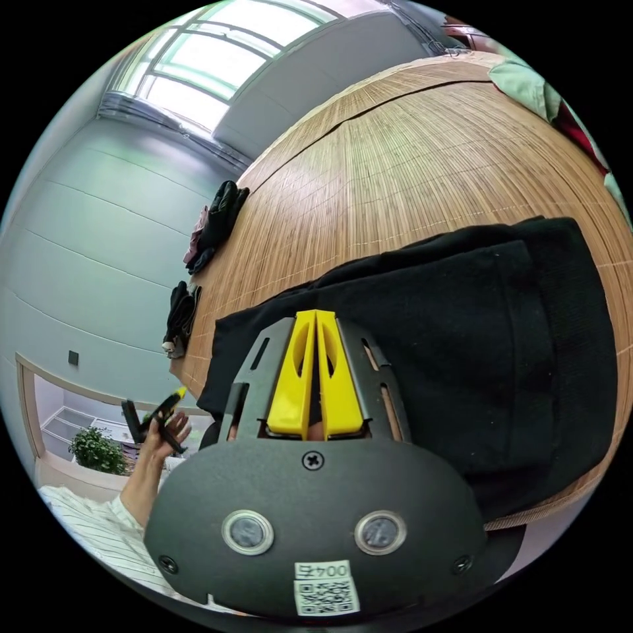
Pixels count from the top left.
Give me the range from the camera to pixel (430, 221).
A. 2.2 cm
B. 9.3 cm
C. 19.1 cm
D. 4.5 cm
C.
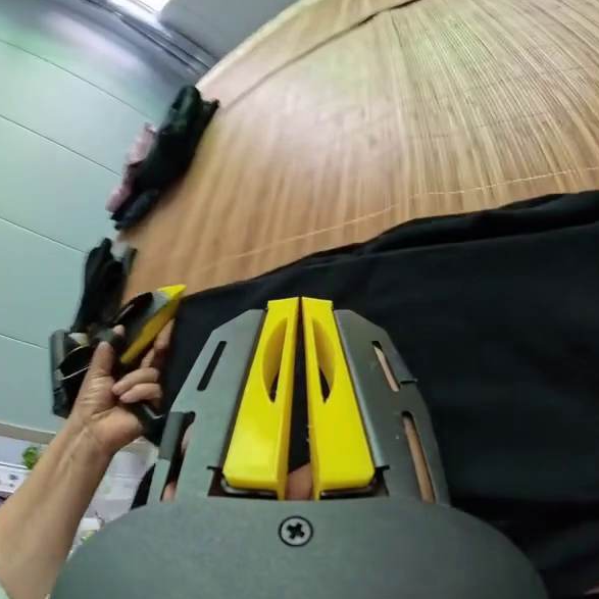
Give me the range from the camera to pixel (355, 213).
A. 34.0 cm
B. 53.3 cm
A.
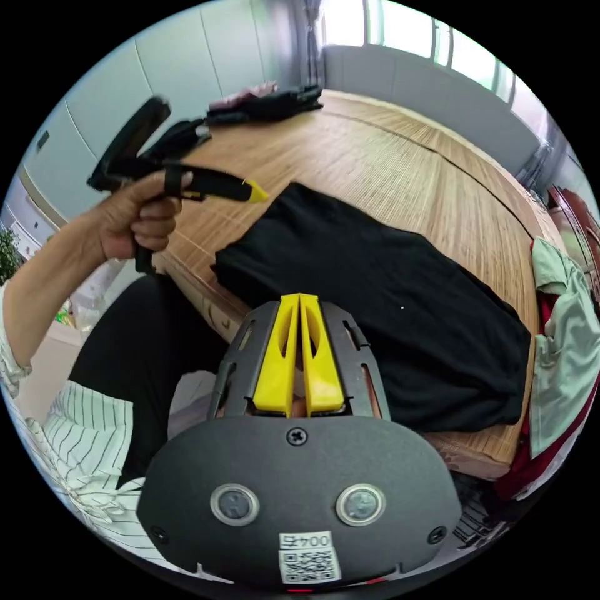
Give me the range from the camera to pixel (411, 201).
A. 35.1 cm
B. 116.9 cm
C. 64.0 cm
A.
